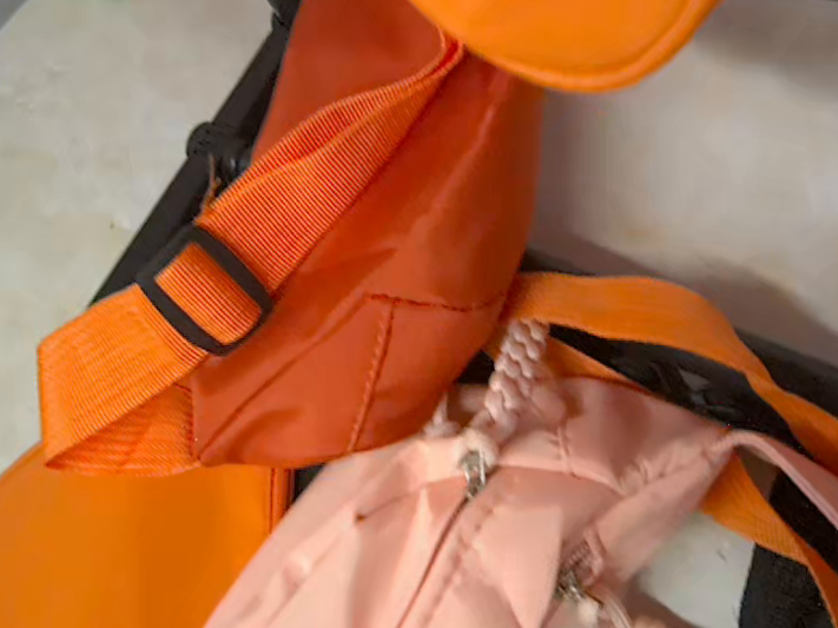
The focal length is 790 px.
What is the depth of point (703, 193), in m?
0.325
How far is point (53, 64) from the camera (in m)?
0.527
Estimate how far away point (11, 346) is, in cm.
42.4
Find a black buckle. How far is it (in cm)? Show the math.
Position in the image: (198, 237)
Edge pixels: (172, 326), (239, 260)
Apparent span = √((239 - 172)² + (326 - 260)²) = 94 px
Actual span ≈ 3.1 cm
Depth = focal length × actual span / apparent span = 790 × 3.1 / 94 = 26.1 cm
